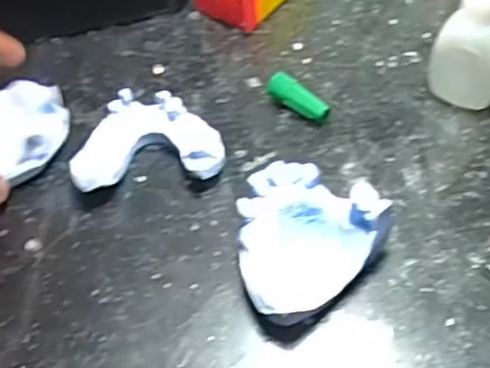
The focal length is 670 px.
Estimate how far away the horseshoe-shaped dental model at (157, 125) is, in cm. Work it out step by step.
Edge pixels: (69, 163), (224, 146)
True span ≈ 7.4 cm
Span in pixels = √((224 − 69)² + (163 − 146)²) = 156 px
Distance from the camera = focal length × true span / span in pixels = 670 × 7.4 / 156 = 31.8 cm
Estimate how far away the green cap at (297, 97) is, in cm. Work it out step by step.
Edge pixels: (268, 79), (327, 117)
True span ≈ 3.5 cm
Span in pixels = √((327 − 268)² + (117 − 79)²) = 70 px
Distance from the camera = focal length × true span / span in pixels = 670 × 3.5 / 70 = 33.5 cm
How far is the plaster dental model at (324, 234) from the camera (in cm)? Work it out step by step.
Edge pixels: (283, 160), (284, 327)
True span ≈ 6.8 cm
Span in pixels = √((284 − 283)² + (327 − 160)²) = 167 px
Distance from the camera = focal length × true span / span in pixels = 670 × 6.8 / 167 = 27.3 cm
